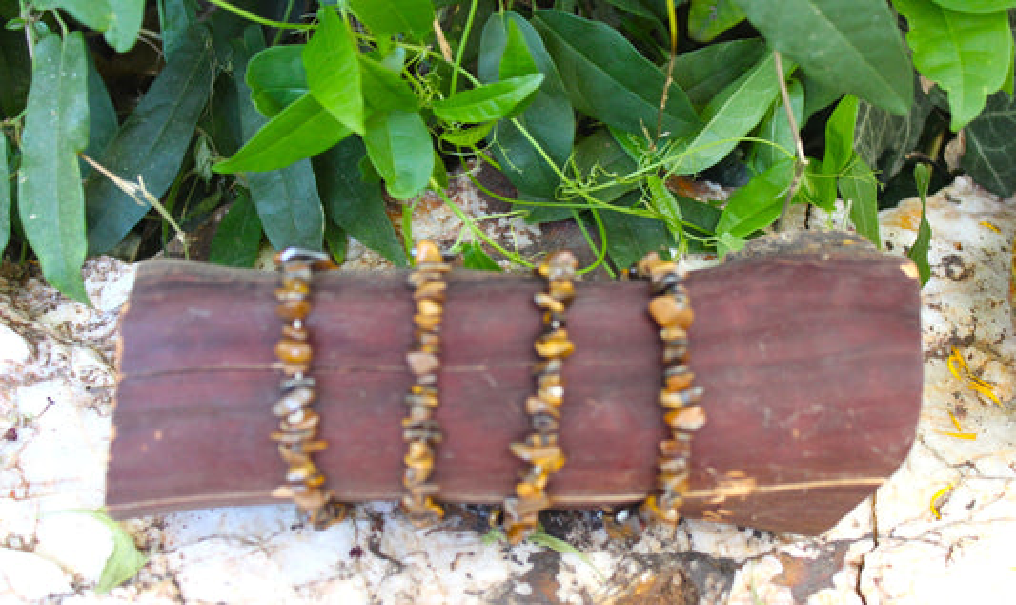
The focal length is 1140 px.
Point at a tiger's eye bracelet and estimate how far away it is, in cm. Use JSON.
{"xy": [542, 399], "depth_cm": 25.6}
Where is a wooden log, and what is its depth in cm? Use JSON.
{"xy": [748, 359], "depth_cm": 26.1}
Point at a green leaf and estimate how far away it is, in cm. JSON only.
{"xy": [56, 163], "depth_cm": 29.2}
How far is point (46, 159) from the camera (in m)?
0.293
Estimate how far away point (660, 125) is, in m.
0.321
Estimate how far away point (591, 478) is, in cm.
26.5
